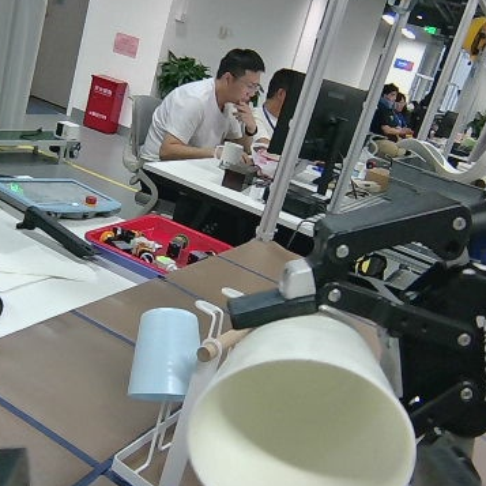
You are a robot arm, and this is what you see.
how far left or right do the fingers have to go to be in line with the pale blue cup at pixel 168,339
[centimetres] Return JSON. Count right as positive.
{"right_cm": -2.6}
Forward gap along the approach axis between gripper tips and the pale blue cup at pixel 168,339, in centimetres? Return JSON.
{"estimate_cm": 43.6}
